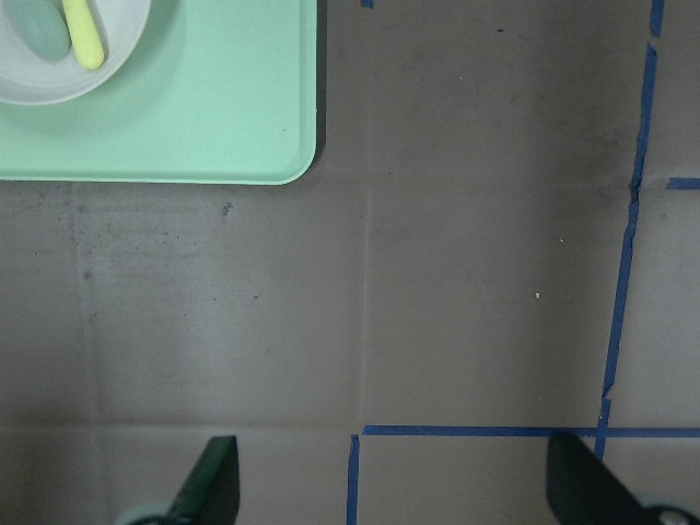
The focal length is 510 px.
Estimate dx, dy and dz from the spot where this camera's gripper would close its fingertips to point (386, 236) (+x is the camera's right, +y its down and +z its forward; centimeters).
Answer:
(1.9, -8.2, 28.1)

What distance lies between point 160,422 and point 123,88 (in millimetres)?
297

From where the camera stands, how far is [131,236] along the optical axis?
0.438 meters

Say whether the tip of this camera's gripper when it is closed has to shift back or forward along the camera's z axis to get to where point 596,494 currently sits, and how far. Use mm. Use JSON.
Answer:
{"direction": "back", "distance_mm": 45}

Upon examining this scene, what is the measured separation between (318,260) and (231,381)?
5.45 inches

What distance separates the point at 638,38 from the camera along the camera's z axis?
16.23 inches

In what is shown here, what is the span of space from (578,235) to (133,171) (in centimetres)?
38.4

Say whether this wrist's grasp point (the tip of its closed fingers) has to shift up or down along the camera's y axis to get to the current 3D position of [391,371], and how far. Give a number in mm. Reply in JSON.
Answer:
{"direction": "down", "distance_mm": 40}

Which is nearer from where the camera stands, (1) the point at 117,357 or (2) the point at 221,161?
(2) the point at 221,161

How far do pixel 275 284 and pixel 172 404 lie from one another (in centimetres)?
15.0

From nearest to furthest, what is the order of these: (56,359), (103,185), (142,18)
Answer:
(142,18) → (103,185) → (56,359)

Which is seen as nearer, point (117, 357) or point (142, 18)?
point (142, 18)

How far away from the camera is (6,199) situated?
430mm

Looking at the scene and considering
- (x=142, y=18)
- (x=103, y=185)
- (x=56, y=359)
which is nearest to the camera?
(x=142, y=18)

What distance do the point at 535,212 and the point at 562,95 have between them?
98 mm

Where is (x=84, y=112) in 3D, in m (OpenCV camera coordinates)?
(-0.219, -0.125, 0.416)

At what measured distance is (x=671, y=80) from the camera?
419 mm

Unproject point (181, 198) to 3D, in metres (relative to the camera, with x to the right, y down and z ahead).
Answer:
(-0.145, -0.056, 0.432)

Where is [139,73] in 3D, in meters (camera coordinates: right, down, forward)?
(-0.172, -0.155, 0.411)

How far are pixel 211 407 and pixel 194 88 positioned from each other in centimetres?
28.2

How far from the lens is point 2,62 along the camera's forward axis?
404 mm

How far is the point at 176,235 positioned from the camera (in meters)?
0.438

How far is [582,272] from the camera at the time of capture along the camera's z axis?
451 mm

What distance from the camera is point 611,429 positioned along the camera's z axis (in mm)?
481

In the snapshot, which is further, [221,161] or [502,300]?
[502,300]

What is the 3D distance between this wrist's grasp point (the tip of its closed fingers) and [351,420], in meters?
0.327

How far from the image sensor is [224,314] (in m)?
0.453
